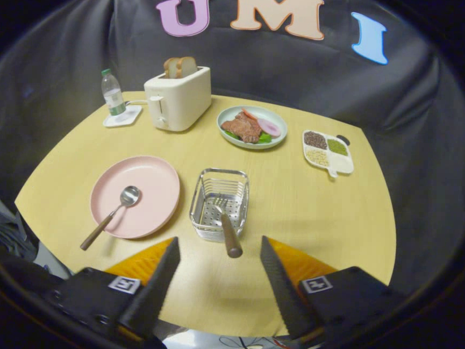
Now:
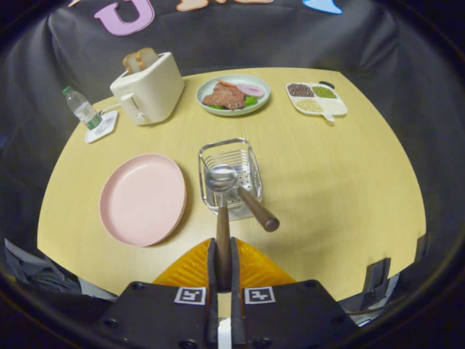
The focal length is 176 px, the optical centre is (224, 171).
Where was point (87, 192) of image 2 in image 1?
[85, 172]
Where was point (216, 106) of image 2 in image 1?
[232, 134]
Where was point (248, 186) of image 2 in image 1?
[235, 216]
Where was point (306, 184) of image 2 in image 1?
[287, 228]
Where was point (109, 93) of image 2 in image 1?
[142, 88]
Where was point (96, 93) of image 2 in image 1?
[130, 83]
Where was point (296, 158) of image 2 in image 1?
[286, 203]
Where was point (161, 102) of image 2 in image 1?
[184, 114]
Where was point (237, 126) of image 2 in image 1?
[244, 158]
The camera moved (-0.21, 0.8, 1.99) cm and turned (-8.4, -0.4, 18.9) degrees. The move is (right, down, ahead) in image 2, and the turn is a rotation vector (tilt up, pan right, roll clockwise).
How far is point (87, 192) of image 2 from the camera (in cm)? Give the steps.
Match in image 1: (85, 172)
Lens distortion: too large to triangulate
Depth by eye ≈ 36.9 cm
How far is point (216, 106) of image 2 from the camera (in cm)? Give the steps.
Match in image 1: (232, 134)
Lens distortion: too large to triangulate
Depth by eye ≈ 42.8 cm
